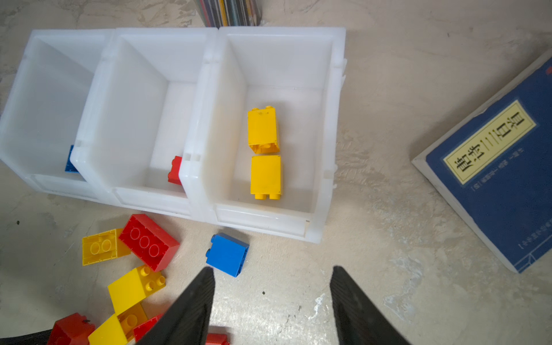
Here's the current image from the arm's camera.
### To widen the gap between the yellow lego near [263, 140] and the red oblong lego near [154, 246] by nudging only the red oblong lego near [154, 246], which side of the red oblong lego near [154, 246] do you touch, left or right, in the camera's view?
right

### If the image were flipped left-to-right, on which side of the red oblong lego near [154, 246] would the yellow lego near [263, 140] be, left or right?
left

